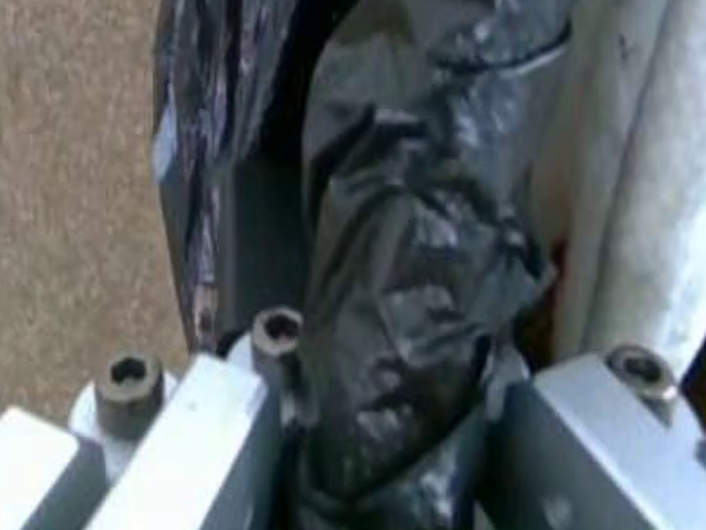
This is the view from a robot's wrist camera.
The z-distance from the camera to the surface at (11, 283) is three hundred eighty-two millimetres.
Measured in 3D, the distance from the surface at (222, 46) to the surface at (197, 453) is sixty-seven millimetres.
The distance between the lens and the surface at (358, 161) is eighty-nine millimetres.
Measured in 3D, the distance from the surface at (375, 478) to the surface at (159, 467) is twenty-five millimetres.
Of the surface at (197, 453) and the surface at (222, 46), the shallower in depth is the surface at (197, 453).
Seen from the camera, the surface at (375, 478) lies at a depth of ninety millimetres.
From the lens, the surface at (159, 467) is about eighty millimetres away.
